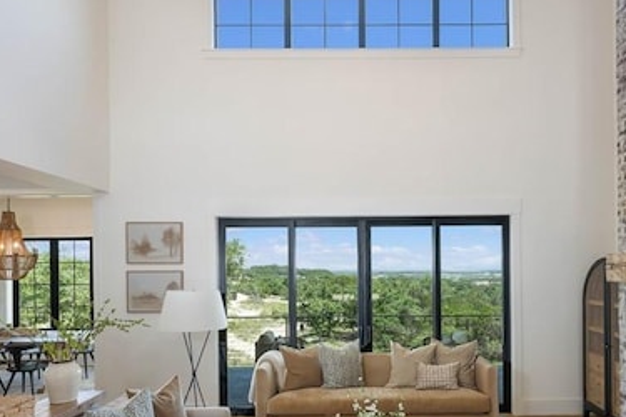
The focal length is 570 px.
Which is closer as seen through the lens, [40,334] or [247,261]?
[247,261]

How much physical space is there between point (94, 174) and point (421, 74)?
3.41m

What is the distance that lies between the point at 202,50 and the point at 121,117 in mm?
1087

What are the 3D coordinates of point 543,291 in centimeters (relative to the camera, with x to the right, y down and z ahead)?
(238, 85, 569)

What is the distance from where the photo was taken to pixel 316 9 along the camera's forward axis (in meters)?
6.33

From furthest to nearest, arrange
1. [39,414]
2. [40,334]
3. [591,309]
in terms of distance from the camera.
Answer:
1. [40,334]
2. [591,309]
3. [39,414]

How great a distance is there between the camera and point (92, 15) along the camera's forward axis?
5.90 m

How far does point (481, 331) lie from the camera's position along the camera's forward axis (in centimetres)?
580

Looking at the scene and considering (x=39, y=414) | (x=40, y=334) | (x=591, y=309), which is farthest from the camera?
(x=40, y=334)

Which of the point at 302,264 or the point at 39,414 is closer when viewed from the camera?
the point at 39,414

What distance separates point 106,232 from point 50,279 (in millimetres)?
4052

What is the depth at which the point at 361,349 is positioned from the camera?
581 cm

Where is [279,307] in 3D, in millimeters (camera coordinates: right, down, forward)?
(-343, 1054, 6007)

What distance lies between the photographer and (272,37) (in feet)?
20.7

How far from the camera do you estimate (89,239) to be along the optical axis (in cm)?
948

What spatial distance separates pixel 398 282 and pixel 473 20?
290cm

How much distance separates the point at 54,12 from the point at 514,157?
14.5ft

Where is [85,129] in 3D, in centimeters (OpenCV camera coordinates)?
(-211, -72, 564)

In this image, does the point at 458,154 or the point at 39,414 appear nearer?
the point at 39,414

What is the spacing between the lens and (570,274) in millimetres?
5689

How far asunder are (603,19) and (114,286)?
18.9ft

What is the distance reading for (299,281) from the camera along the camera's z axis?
5997mm

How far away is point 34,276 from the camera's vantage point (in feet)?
31.1
